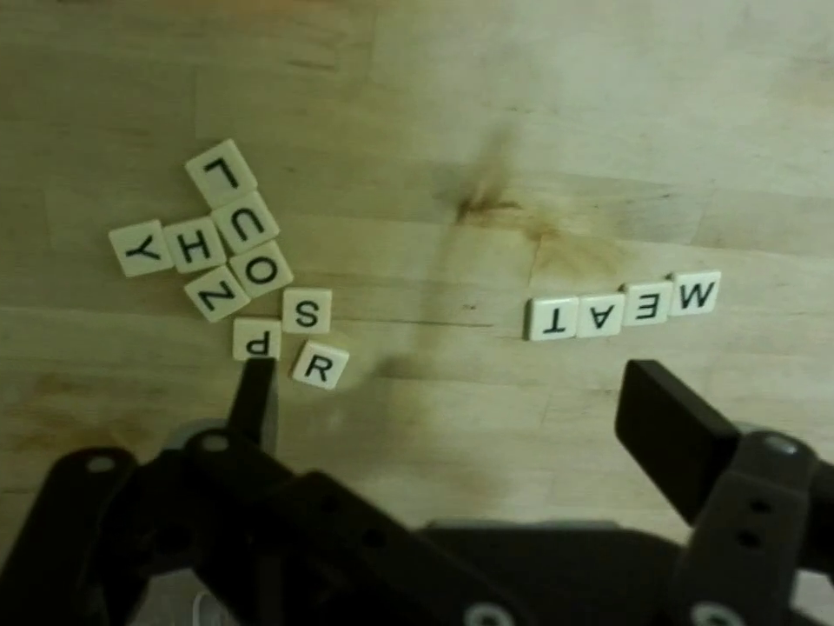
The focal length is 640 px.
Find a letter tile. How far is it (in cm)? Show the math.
Pixel: (261, 269)
Opposite edges: (237, 282), (284, 258)
Size in the image = √((284 - 237)² + (282 - 258)²) = 53 px
True size ≈ 2.0 cm
Distance from the camera = focal length · true size / size in the image = 640 · 2.0 / 53 = 24.2 cm
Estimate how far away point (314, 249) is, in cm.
23.7
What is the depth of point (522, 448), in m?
0.29
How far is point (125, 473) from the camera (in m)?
0.10
